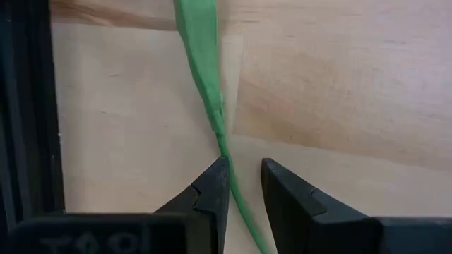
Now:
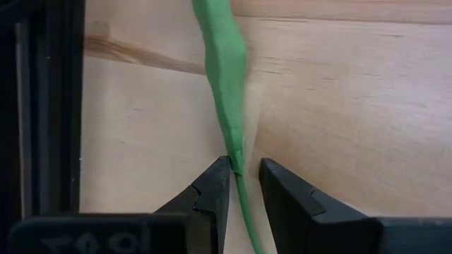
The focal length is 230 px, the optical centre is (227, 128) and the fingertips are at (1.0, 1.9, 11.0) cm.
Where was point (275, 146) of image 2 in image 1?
[258, 100]
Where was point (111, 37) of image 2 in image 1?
[77, 0]
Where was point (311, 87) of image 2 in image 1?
[293, 34]
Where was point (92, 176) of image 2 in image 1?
[73, 152]
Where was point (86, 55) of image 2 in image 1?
[54, 21]
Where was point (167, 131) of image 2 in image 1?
[146, 97]
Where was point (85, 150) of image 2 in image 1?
[63, 125]
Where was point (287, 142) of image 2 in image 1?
[271, 94]
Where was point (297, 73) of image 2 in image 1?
[278, 19]
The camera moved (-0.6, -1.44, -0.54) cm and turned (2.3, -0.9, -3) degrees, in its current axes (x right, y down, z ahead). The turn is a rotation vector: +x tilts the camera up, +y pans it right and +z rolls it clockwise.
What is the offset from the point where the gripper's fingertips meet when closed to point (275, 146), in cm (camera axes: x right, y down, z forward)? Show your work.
In image 1: (258, 100)
Lens distortion: small
Without the rotation = (258, 100) rotated by (-2.3, 0.9, 3) degrees = (263, 111)
Shift in y = 111 − 146 = -35 px
Pixels from centre = 111 − 128 = -17 px
Depth = (focal length × move down − pixels from centre × move ahead) ÷ shift = (230 × (-1.44) − (-17) × (-0.54)) ÷ (-35) = (-331.2 − 9.18) ÷ (-35) = -340.38 ÷ (-35) = 9.7 cm
Right of the camera = (x − centre x) × depth ÷ focal length = (275 − 227) × 9.7 ÷ 230 = 2.0 cm
Down from the camera = (y − centre y) × depth ÷ focal length = (146 − 128) × 9.7 ÷ 230 = 0.8 cm
Offset = (right, down, depth) − fingertips = (2.0, 0.8, 9.7) − (1.0, 1.9, 11.0) = (1.0, -1.1, -1.3) cm
Between the fingers? maybe
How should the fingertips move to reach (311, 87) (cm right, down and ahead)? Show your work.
In image 1: (293, 34)
Lens distortion: small
Without the rotation = (293, 34) rotated by (-2.3, 0.9, 3) degrees = (300, 48)
Shift in y = 48 − 87 = -39 px
Pixels from centre = 48 − 128 = -80 px
Depth = (focal length × move down − pixels from centre × move ahead) ÷ shift = (230 × (-1.44) − (-80) × (-0.54)) ÷ (-39) = (-331.2 − 43.2) ÷ (-39) = -374.4 ÷ (-39) = 9.6 cm
Right of the camera = (x − centre x) × depth ÷ focal length = (311 − 227) × 9.6 ÷ 230 = 3.5 cm
Down from the camera = (y − centre y) × depth ÷ focal length = (87 − 128) × 9.6 ÷ 230 = -1.7 cm
Offset = (right, down, depth) − fingertips = (3.5, -1.7, 9.6) − (1.0, 1.9, 11.0) = (2.5, -3.6, -1.4) cm
Between the fingers? no
